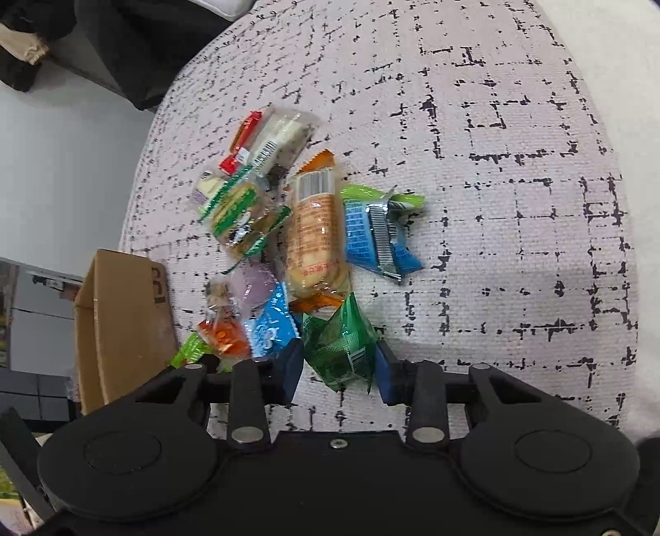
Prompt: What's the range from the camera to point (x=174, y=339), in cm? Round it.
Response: 30

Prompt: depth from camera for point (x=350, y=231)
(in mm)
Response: 164

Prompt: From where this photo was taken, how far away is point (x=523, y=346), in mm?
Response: 134

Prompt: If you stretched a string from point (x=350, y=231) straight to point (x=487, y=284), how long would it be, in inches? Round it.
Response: 3

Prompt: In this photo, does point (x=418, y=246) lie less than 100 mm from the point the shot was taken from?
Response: No

